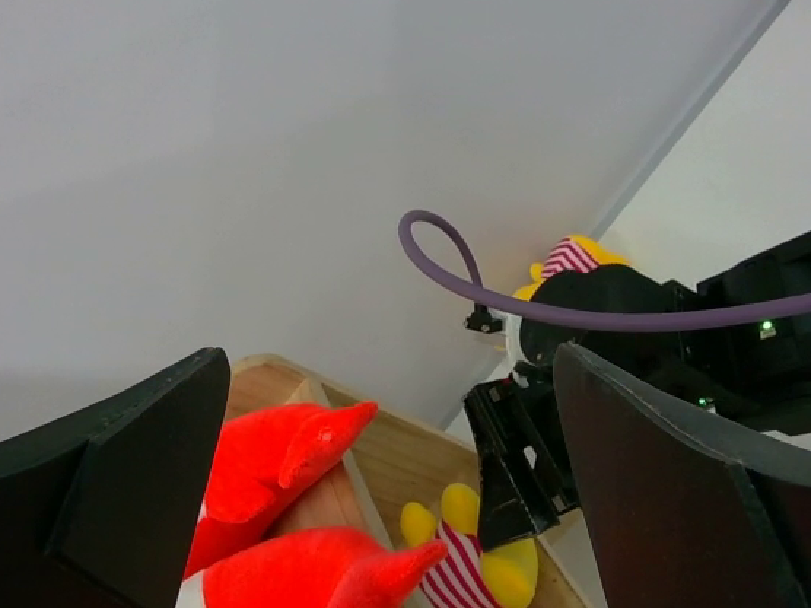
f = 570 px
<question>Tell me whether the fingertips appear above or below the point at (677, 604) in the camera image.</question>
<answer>above</answer>
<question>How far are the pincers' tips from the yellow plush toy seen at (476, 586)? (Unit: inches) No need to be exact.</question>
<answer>14 in</answer>
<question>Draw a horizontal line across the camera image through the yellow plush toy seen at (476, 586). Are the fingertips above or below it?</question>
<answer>above</answer>
